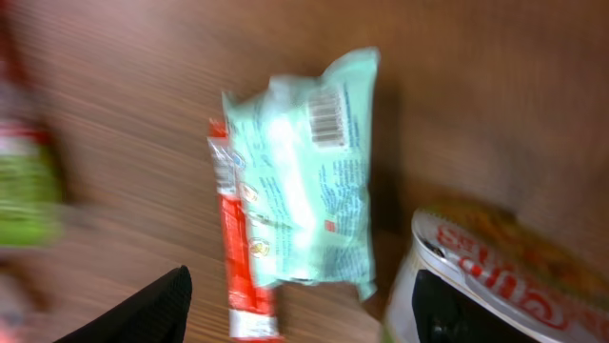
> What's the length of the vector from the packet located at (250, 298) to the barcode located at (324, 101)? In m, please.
roughly 0.140 m
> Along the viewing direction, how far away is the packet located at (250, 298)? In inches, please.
roughly 8.0 in
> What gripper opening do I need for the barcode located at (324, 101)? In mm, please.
roughly 14 mm
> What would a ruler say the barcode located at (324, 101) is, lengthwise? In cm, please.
roughly 2.5 cm
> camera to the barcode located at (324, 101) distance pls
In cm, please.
roughly 13.2 cm
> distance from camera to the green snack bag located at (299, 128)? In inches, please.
roughly 5.3 in
